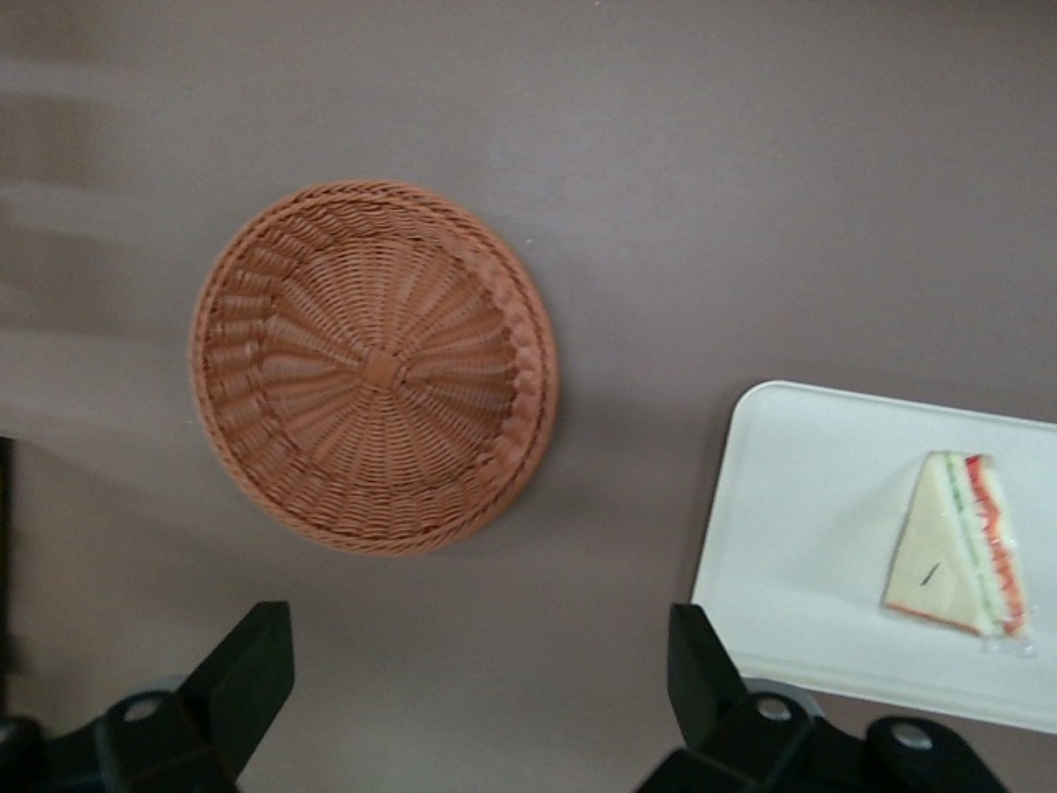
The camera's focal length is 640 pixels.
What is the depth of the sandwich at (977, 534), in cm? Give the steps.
Actual size ≈ 13.8 cm
Edge pixels: (950, 625), (997, 472)
Size in pixels = √((997 − 950)² + (625 − 472)²) = 160 px
Depth = focal length × actual size / size in pixels = 640 × 13.8 / 160 = 55.2 cm
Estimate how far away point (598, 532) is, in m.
0.560
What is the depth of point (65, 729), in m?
0.649
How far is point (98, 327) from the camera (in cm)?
56.4
